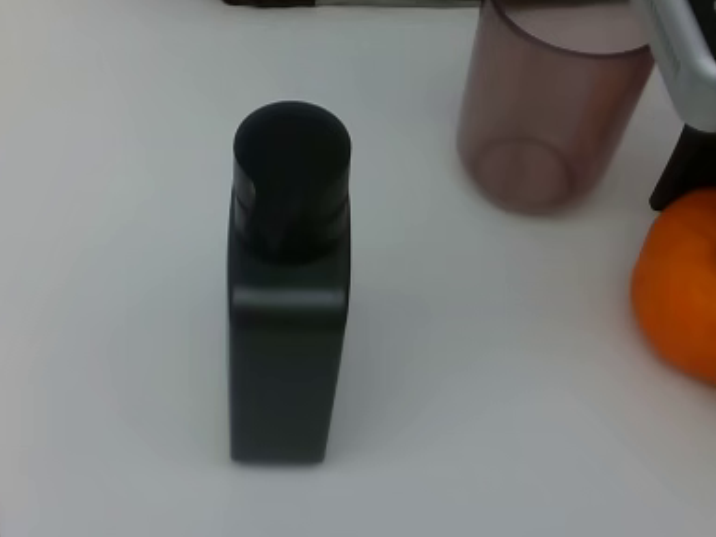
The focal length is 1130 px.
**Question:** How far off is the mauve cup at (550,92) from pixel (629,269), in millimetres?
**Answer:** Straight line: 99 millimetres.

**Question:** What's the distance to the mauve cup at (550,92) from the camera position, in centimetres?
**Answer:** 40 centimetres from the camera.

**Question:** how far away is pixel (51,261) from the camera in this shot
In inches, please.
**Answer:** Depth: 17 inches.

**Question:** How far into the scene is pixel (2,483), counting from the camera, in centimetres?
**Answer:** Its depth is about 38 centimetres.

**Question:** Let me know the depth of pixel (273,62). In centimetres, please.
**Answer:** Roughly 51 centimetres from the viewpoint.

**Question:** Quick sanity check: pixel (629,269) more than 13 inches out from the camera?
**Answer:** yes

